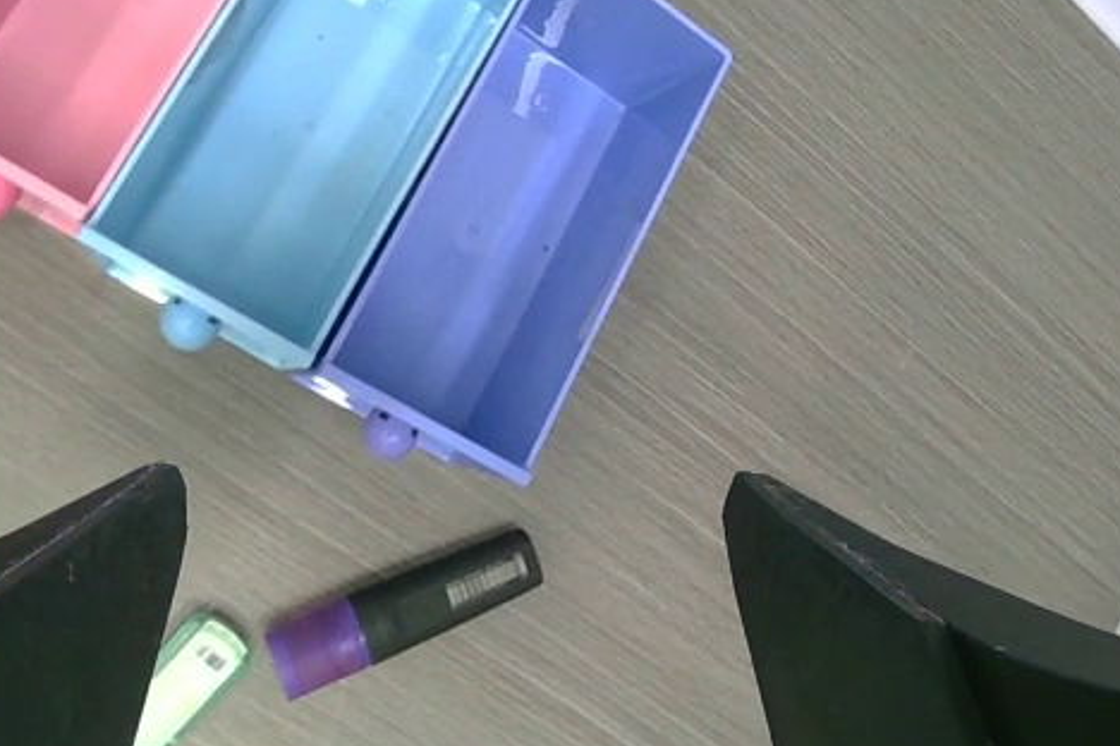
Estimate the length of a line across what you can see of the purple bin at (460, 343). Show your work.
Physical span ≈ 17.9 cm
Opposite edges: (398, 458), (662, 0)
Apparent span = √((662 - 398)² + (458 - 0)²) = 529 px
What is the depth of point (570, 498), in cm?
37.8
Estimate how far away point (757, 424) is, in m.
0.40
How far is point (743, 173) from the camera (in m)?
0.40
